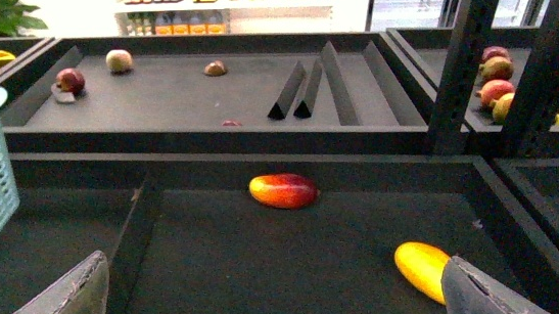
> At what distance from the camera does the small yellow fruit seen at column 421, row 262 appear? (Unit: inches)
Approximately 22.9 inches.
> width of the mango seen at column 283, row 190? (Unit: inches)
I'd put it at 2.6 inches.
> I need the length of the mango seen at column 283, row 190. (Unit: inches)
About 5.1 inches, I think.
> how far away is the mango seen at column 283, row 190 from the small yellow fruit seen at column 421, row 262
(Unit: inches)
Just about 10.3 inches.
